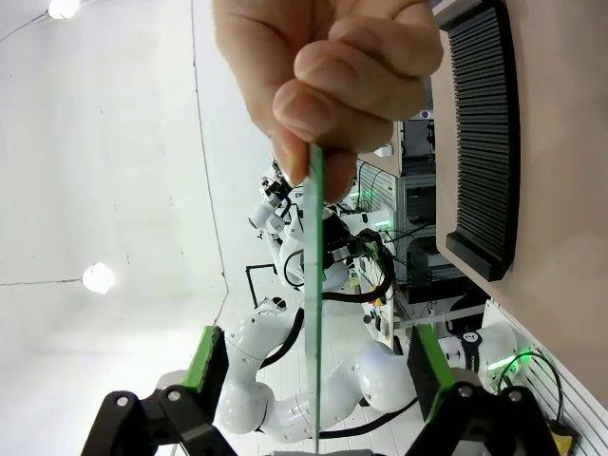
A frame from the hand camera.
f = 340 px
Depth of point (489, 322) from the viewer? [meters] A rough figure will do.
0.8
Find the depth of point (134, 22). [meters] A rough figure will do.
4.0
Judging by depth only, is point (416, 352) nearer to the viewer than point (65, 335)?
Yes.
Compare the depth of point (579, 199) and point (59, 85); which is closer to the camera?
point (579, 199)
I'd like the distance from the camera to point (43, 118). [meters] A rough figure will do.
4.0
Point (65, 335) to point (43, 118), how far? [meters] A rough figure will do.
3.3
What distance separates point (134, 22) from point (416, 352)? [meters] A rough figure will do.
5.7
